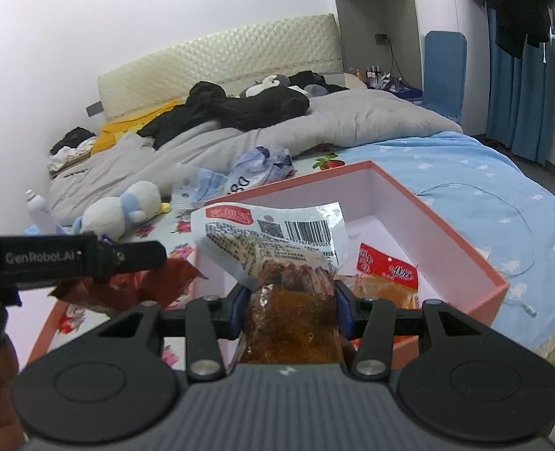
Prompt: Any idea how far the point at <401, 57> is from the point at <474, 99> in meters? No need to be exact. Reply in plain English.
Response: Straight-line distance, the point at <401, 57> to the point at <474, 99>: 0.7 m.

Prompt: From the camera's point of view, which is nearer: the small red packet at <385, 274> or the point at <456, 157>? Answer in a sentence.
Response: Out of the small red packet at <385, 274> and the point at <456, 157>, closest to the camera is the small red packet at <385, 274>.

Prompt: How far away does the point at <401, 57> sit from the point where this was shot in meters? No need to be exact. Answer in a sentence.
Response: The camera is separated from the point at <401, 57> by 1.6 m.

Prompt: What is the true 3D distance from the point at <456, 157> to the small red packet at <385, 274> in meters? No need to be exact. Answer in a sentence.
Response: The small red packet at <385, 274> lies at a distance from the point at <456, 157> of about 0.5 m.

